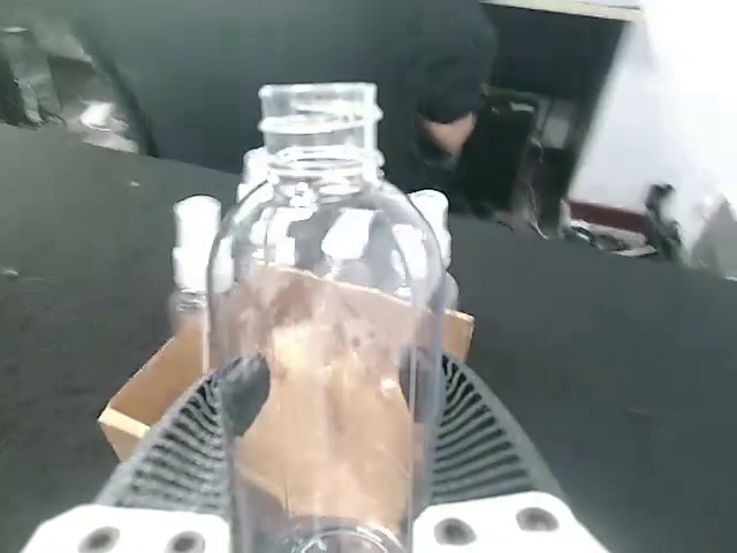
Estimate depth: the box located at 133,407. Give it in centimetres.
25.8
I'm wondering how far the point at 656,61 is from the box located at 133,407. Give it in centimetres.
166.3
I want to know how far the point at 656,61 is from the camera. Give it in centimetres.
146.6
what's the real distance the point at 622,123 to the point at 541,387
Give it in centimetres.
148.3
Does the point at 541,387 or the point at 612,218 sit farther from the camera?
point at 612,218
